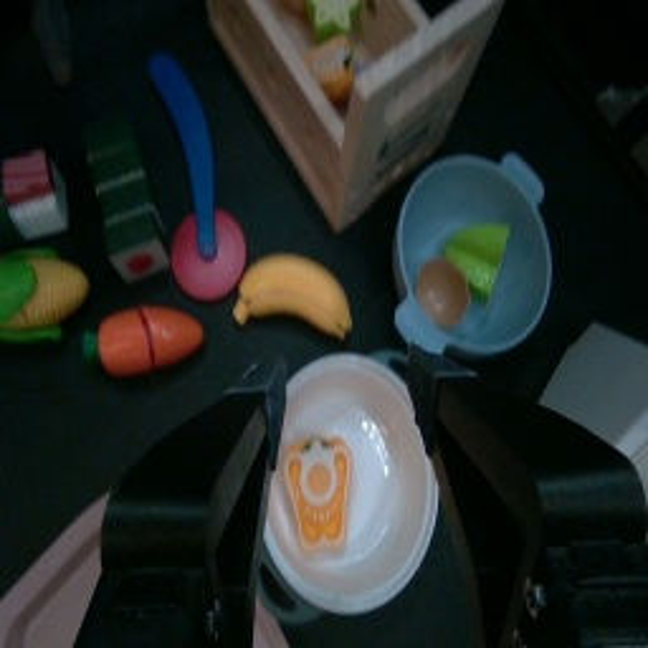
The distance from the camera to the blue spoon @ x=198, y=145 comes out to 33.9 centimeters.
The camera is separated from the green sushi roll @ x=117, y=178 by 27.7 centimeters.
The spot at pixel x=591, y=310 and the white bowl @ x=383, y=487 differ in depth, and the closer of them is the white bowl @ x=383, y=487.
